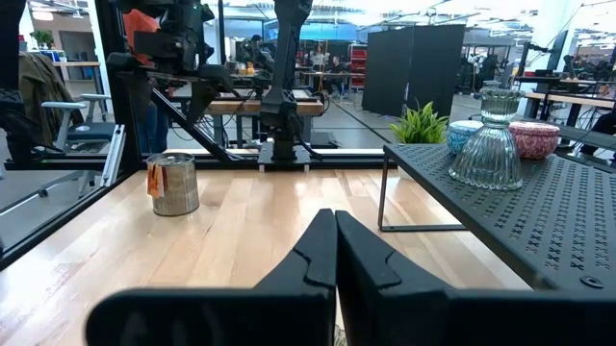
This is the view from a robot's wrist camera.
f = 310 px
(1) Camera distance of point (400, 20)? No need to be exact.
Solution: 429 cm
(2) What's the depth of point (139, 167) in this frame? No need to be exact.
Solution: 74 cm
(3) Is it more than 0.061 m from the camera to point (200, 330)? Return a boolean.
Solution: false
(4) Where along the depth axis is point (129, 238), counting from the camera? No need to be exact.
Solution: 46 cm
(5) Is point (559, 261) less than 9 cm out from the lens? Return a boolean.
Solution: false
